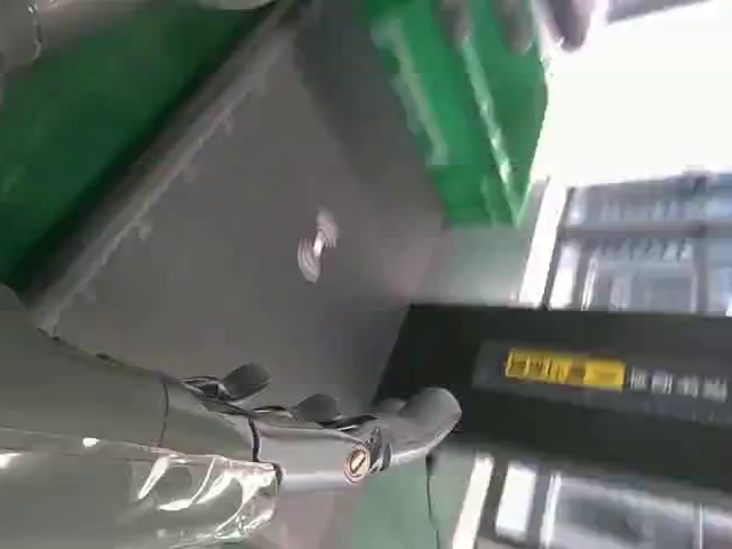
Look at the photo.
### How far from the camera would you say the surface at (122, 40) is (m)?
0.212 m.

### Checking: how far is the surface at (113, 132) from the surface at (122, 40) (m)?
0.040 m.

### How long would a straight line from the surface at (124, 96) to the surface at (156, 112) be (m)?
0.018 m.

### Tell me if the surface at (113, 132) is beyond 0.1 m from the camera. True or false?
True.

